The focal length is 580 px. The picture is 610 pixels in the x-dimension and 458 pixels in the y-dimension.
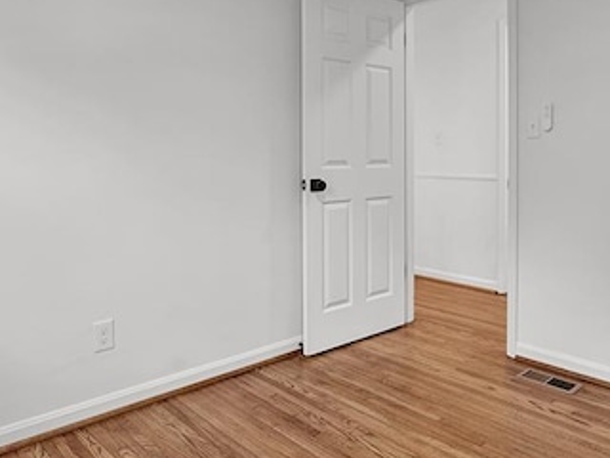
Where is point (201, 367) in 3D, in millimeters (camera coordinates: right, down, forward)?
(-480, 652, 2966)

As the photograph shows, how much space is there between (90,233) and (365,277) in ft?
5.09

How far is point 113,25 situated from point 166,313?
1306 millimetres

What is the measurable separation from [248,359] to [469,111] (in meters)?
2.75

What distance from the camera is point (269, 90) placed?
3.02 m

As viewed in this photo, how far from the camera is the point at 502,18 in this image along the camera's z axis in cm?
425

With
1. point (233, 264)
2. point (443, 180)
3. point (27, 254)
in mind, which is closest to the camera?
point (27, 254)

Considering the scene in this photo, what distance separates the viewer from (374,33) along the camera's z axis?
3297 millimetres

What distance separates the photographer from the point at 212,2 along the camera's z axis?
2770 mm

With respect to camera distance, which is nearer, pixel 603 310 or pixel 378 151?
pixel 603 310

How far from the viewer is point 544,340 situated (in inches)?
115

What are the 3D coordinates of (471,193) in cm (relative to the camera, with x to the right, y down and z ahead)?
(140, -29, 465)

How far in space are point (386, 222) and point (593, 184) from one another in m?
1.28

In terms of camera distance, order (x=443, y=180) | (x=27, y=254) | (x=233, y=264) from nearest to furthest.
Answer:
(x=27, y=254), (x=233, y=264), (x=443, y=180)

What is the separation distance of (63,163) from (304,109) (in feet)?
3.89

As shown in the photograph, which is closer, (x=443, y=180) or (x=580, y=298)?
(x=580, y=298)

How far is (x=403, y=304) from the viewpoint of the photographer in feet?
12.2

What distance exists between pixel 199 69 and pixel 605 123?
195cm

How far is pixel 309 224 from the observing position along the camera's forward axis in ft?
10.3

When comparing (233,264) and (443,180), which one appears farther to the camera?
(443,180)

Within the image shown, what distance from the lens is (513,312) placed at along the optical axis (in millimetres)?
3044

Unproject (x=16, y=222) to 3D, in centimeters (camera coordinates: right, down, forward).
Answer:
(-109, -4, 239)

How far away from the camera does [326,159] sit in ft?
10.4
